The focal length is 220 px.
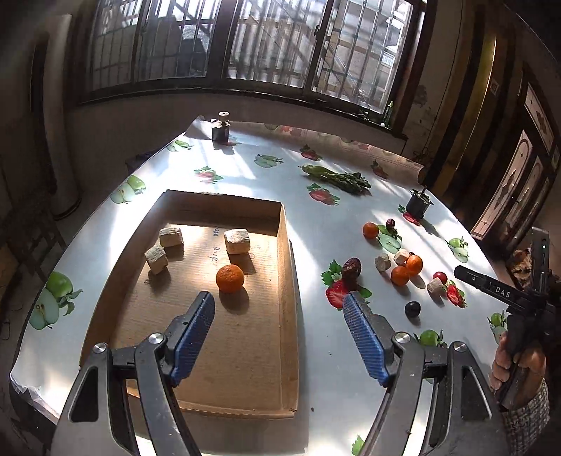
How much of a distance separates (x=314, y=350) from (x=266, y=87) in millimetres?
1449

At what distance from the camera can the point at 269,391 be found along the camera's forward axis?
0.562ft

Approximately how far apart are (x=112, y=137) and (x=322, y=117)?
4.983 ft

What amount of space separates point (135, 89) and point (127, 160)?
615 mm

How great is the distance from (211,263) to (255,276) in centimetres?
6.0

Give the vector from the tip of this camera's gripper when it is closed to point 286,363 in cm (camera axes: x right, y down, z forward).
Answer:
(0.7, 9.2, 5.8)

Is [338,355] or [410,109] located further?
[410,109]

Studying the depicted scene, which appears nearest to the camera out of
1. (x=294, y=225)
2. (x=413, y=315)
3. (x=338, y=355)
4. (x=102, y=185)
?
(x=338, y=355)

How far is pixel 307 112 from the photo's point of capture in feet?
3.816

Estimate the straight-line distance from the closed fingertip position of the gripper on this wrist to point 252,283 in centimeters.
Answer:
14.0

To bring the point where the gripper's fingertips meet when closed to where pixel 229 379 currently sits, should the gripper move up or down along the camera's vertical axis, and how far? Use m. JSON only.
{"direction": "down", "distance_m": 0.105}

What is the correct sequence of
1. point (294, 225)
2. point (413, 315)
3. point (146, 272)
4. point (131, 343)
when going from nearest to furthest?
point (131, 343) → point (146, 272) → point (413, 315) → point (294, 225)

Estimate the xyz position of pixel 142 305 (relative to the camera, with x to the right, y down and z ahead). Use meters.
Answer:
(-0.160, 0.080, 0.205)

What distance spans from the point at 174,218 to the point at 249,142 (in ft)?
1.430

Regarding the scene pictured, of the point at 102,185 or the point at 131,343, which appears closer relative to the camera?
the point at 131,343

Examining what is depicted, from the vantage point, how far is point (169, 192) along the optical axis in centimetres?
31.8

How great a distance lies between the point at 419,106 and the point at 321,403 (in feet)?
5.592

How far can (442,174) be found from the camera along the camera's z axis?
115.6 centimetres

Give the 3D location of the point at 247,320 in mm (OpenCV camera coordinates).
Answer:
(-36, 93, 226)

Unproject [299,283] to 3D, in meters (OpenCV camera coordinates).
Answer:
(0.027, 0.063, 0.283)

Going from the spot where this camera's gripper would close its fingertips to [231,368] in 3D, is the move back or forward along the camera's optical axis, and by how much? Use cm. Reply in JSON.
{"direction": "forward", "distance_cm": 5.1}

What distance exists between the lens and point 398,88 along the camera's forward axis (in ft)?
3.512

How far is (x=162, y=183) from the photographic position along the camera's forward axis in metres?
0.395

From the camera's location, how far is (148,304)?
20.8 cm

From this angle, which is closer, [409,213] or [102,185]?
[409,213]

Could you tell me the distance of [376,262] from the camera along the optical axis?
333 millimetres

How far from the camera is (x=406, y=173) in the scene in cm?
71.1
